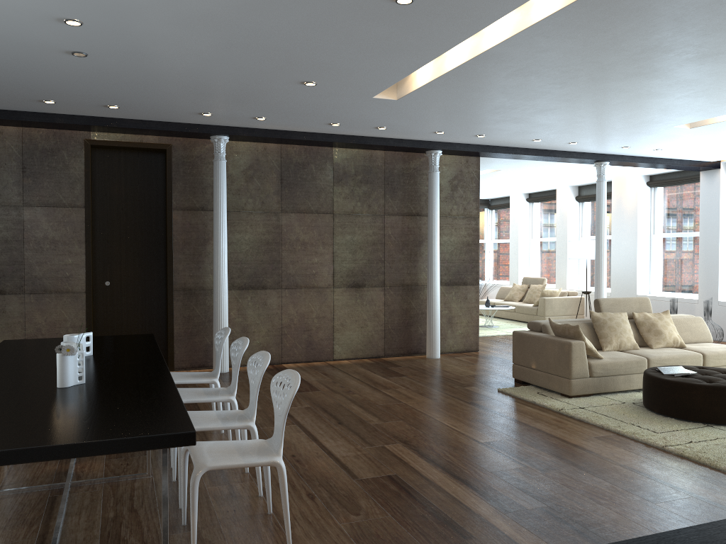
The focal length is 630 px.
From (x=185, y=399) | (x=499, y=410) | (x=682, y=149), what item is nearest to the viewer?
(x=185, y=399)

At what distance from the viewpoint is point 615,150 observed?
9311 millimetres

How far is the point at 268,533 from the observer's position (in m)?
3.27

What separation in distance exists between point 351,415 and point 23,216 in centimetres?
449

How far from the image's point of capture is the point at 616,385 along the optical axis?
645cm

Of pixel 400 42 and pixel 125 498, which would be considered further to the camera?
pixel 400 42

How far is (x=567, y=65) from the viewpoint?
513cm

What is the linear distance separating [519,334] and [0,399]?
5.27 metres

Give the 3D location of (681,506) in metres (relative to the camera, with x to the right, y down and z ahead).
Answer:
(1.83, 1.35, 3.62)

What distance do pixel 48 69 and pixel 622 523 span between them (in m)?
5.36

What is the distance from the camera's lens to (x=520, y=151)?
9068mm

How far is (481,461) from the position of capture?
4.41 m

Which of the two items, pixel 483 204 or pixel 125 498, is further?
pixel 483 204

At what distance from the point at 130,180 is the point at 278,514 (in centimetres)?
551

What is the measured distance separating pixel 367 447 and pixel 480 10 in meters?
3.15

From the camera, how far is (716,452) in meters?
4.56

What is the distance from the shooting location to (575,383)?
20.5 ft

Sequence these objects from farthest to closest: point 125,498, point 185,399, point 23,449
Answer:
point 185,399, point 125,498, point 23,449

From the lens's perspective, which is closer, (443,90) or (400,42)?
(400,42)

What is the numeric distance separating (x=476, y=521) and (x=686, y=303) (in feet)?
30.6

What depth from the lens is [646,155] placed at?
9.78 meters

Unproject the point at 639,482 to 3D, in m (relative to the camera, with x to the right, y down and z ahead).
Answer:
(1.76, 1.34, 4.00)

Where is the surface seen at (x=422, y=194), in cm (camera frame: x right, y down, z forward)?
(86, -111, 899)
